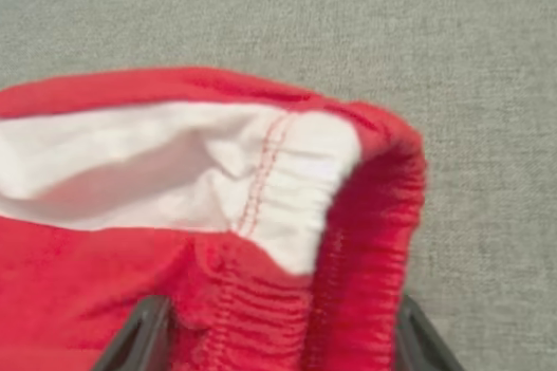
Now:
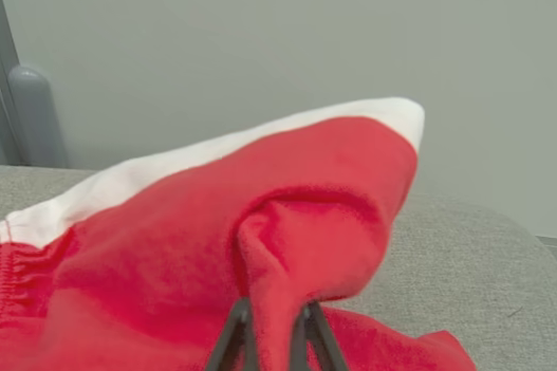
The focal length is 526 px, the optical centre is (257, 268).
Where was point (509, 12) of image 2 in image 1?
out of view
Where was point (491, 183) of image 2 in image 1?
out of view
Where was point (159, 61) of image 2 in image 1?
out of view
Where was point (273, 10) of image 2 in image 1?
out of view
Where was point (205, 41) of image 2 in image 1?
out of view
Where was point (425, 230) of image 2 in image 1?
out of view
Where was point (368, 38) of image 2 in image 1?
out of view
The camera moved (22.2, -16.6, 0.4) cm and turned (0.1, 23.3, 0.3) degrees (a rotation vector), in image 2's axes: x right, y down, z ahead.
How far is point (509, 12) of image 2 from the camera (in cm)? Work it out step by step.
Match in image 1: out of view, so can't triangulate
Estimated depth ≈ 50.8 cm
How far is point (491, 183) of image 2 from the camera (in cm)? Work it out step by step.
Match in image 1: out of view, so can't triangulate
Estimated depth ≈ 70.0 cm
